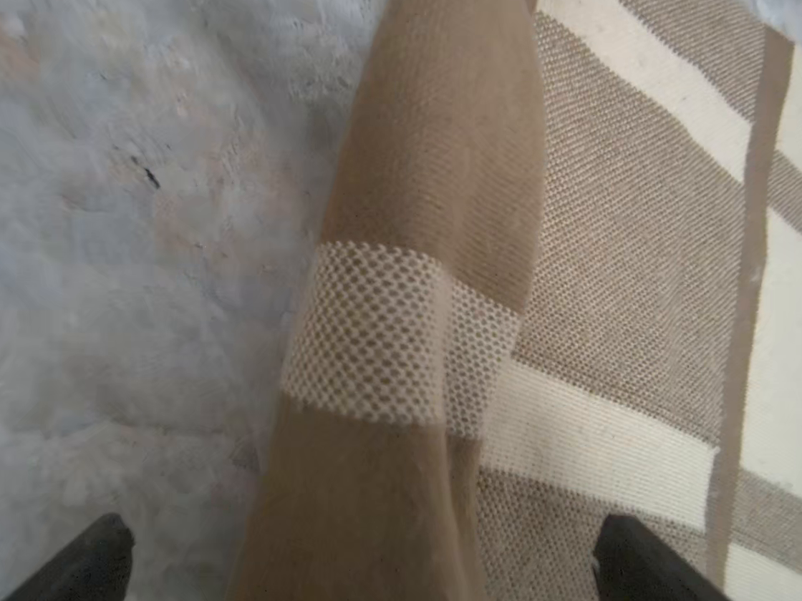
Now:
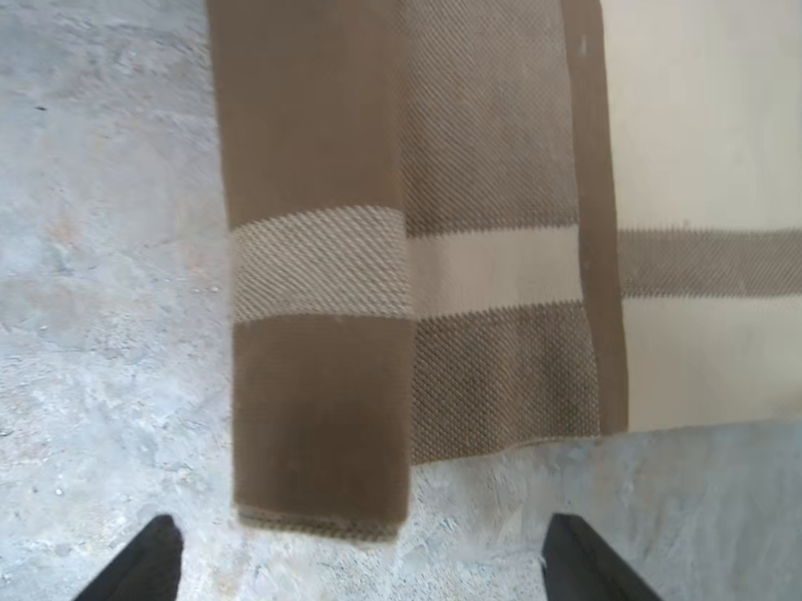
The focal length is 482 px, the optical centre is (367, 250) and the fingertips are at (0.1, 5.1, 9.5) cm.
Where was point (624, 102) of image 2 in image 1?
[765, 342]
